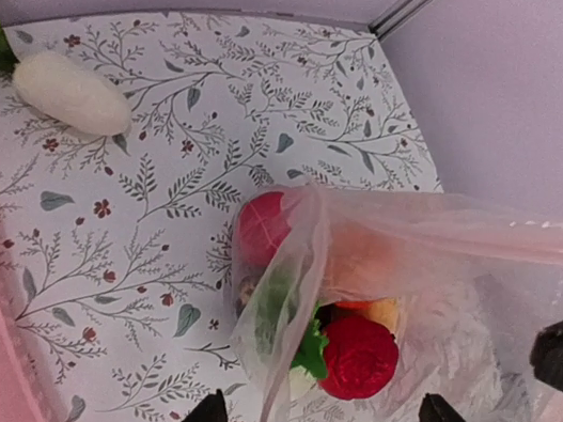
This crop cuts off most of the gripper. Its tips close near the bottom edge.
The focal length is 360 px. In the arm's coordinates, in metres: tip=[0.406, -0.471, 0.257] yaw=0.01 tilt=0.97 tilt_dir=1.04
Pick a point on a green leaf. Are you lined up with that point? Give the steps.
Green leaf: at (189, 313)
Spot straight below the gripper: (156, 363)
Gap right in the image ~ 0.027 m
Gap up in the image ~ 0.048 m
Image right, in the arm's axes = (cos(yaw), sin(yaw)) = (cos(0.01), sin(0.01)) = (1.000, 0.010)
Image up, in the arm's axes = (-sin(yaw), cos(yaw)) = (-0.010, 1.000)
Move = gap right * image right + gap up * image up = 0.027 * (1.000, 0.010) + 0.048 * (-0.010, 1.000) = (0.027, 0.048) m
New position = tip + move = (0.406, -0.471) + (0.027, 0.048) = (0.433, -0.423) m
Distance to move = sqrt(0.027**2 + 0.048**2) = 0.055 m
Lined up (within 0.02 m)? 0.055 >= 0.02, so no
